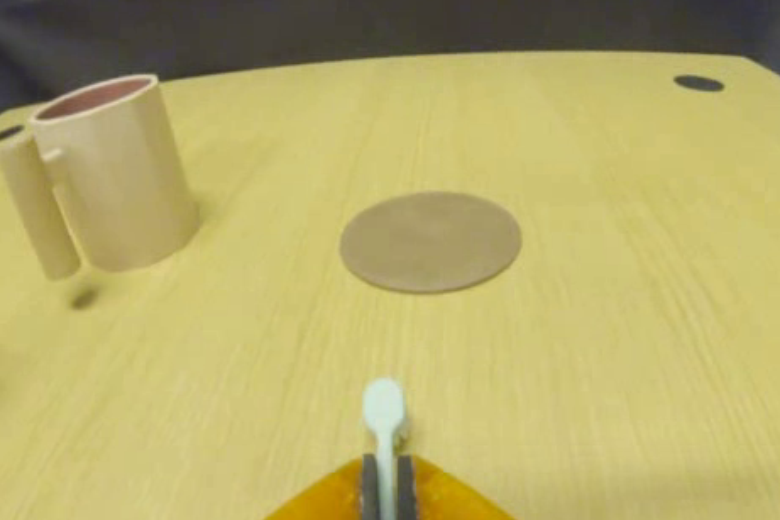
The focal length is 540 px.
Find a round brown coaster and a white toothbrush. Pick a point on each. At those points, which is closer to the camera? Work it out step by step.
Round brown coaster: at (430, 239), depth ≈ 28.3 cm
White toothbrush: at (383, 412), depth ≈ 17.1 cm
Compare the depths: 17.1 < 28.3
Closer: white toothbrush
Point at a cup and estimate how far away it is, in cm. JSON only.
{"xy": [119, 171], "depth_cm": 24.7}
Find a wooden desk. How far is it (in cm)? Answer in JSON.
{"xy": [694, 349], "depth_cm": 19.5}
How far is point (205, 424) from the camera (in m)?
0.183
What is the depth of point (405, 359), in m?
0.210
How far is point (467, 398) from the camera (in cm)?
18.9
